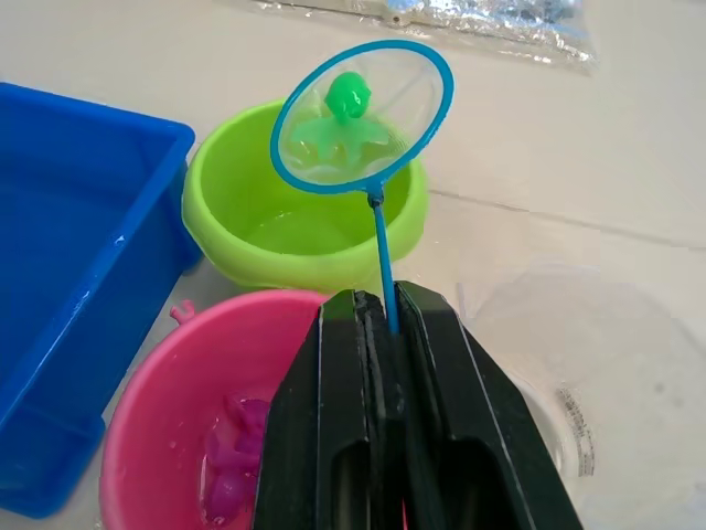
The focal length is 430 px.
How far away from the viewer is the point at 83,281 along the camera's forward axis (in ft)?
0.581

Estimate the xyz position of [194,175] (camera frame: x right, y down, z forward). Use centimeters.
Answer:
(-7.7, -4.2, 20.9)

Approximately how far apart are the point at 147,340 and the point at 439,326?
225 mm

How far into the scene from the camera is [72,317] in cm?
16.8

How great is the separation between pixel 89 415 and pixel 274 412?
19.5 centimetres

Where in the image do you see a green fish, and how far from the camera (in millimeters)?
(348, 96), 180 millimeters

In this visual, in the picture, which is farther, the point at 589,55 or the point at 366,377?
the point at 589,55

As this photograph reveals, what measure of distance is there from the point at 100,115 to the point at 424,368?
9.69 inches

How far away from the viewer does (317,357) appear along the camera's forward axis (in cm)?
6.7

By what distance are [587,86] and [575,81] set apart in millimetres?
13

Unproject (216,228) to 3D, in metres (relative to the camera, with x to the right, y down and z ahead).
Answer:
(-0.062, -0.015, 0.196)

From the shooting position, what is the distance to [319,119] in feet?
0.611

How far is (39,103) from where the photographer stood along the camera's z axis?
23.6 cm

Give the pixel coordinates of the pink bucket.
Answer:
[153,442]

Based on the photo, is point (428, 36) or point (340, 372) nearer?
point (340, 372)

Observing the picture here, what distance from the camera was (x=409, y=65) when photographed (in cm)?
18.7

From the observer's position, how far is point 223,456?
0.636 ft

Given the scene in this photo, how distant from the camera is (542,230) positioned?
0.319 m
